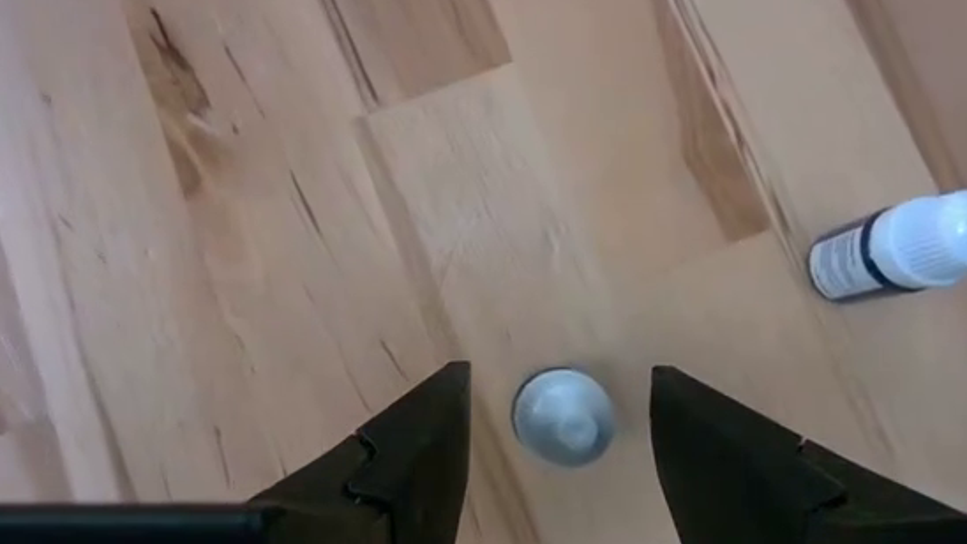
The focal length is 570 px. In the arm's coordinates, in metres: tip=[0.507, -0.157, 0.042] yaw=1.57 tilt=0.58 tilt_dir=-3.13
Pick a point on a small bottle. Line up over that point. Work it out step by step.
Small bottle: pixel (941, 237)
Going straight down, the gripper lands at: (572, 394)
Error right in the picture: about 0.066 m
Error up in the picture: about 0.027 m
Picture right, in the arm's axes = (cos(yaw), sin(yaw)) = (cos(1.57), sin(1.57)) = (0.001, 1.000)
Picture up, in the arm's axes = (-sin(yaw), cos(yaw)) = (-1.000, 0.001)
Move = error right * picture right + error up * picture up = 0.066 * (0.001, 1.000) + 0.027 * (-1.000, 0.001) = (-0.027, 0.066) m
New position = tip + move = (0.507, -0.157) + (-0.027, 0.066) = (0.480, -0.091) m
Length of the move = sqrt((-0.027)^2 + 0.066^2) = 0.071 m
Lined up before the move (within 0.02 m)? 0.071 >= 0.02, so no
